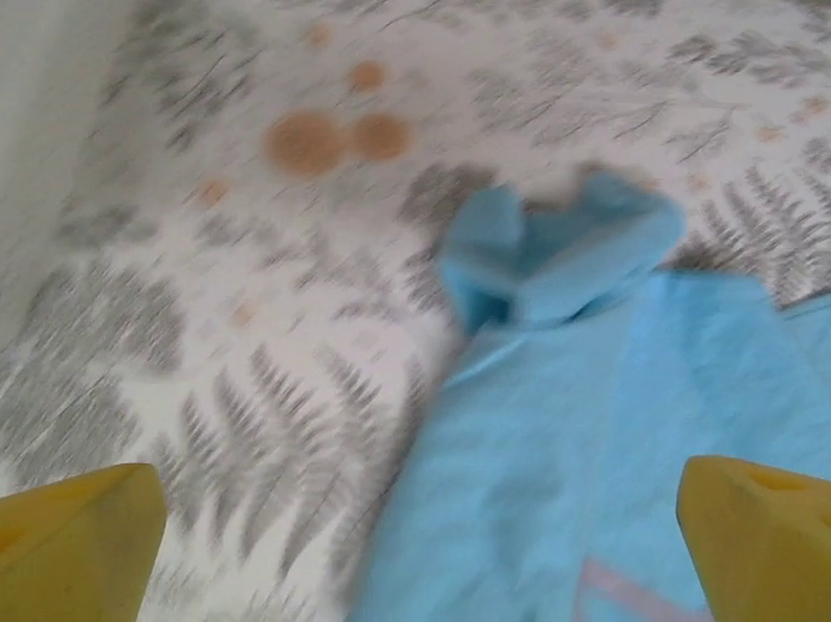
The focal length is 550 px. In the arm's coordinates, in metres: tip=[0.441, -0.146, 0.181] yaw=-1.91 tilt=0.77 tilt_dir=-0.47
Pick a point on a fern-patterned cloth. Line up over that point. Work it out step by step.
Fern-patterned cloth: pixel (234, 367)
Where the gripper would land: (374, 469)
Error right in the picture: about -0.065 m
Error up in the picture: about 0.046 m
Picture right, in the arm's axes = (cos(yaw), sin(yaw)) = (cos(-1.91), sin(-1.91)) = (-0.333, -0.943)
Picture up, in the arm's axes = (-sin(yaw), cos(yaw)) = (0.943, -0.333)
Move = error right * picture right + error up * picture up = -0.065 * (-0.333, -0.943) + 0.046 * (0.943, -0.333) = (0.065, 0.046) m
New position = tip + move = (0.441, -0.146) + (0.065, 0.046) = (0.506, -0.100) m
Length of the move = sqrt(0.065^2 + 0.046^2) = 0.080 m
Lined up before moving (within 0.02 m)? 0.080 >= 0.02, so no
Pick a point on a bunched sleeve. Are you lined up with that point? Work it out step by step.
Bunched sleeve: pixel (560, 247)
Where the gripper would land: (374, 469)
Error right in the picture: about 0.088 m
Error up in the picture: about 0.101 m
Picture right, in the arm's axes = (cos(yaw), sin(yaw)) = (cos(-1.91), sin(-1.91)) = (-0.333, -0.943)
Picture up, in the arm's axes = (-sin(yaw), cos(yaw)) = (0.943, -0.333)
Move = error right * picture right + error up * picture up = 0.088 * (-0.333, -0.943) + 0.101 * (0.943, -0.333) = (0.066, -0.117) m
New position = tip + move = (0.441, -0.146) + (0.066, -0.117) = (0.507, -0.263) m
Length of the move = sqrt(0.066^2 + (-0.117)^2) = 0.134 m
Lined up (within 0.02 m)? 0.134 >= 0.02, so no
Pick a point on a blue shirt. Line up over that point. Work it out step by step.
Blue shirt: pixel (617, 424)
Where the gripper would land: (374, 469)
Error right in the picture: about 0.117 m
Error up in the picture: about 0.019 m
Picture right, in the arm's axes = (cos(yaw), sin(yaw)) = (cos(-1.91), sin(-1.91)) = (-0.333, -0.943)
Picture up, in the arm's axes = (-sin(yaw), cos(yaw)) = (0.943, -0.333)
Move = error right * picture right + error up * picture up = 0.117 * (-0.333, -0.943) + 0.019 * (0.943, -0.333) = (-0.021, -0.117) m
New position = tip + move = (0.441, -0.146) + (-0.021, -0.117) = (0.420, -0.263) m
Length of the move = sqrt((-0.021)^2 + (-0.117)^2) = 0.119 m
Lined up before moving (within 0.02 m)? 0.119 >= 0.02, so no
